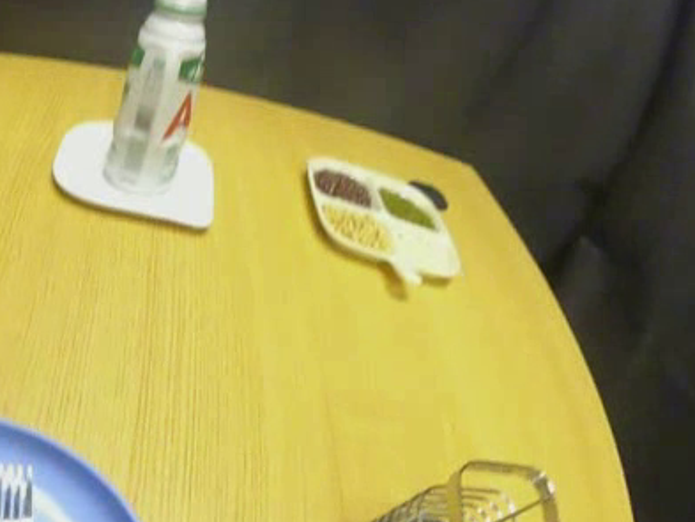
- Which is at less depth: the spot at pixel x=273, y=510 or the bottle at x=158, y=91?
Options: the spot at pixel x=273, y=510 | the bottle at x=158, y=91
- the spot at pixel x=273, y=510
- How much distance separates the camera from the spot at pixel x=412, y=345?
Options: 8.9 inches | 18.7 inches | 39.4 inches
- 18.7 inches
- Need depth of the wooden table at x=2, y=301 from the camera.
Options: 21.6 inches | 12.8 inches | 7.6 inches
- 12.8 inches
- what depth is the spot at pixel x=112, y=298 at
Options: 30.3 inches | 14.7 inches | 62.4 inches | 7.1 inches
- 14.7 inches
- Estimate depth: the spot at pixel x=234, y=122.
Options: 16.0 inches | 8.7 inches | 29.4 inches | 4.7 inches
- 29.4 inches
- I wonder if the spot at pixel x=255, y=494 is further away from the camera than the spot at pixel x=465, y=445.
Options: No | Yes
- No
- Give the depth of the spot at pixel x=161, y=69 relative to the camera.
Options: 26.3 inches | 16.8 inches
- 16.8 inches
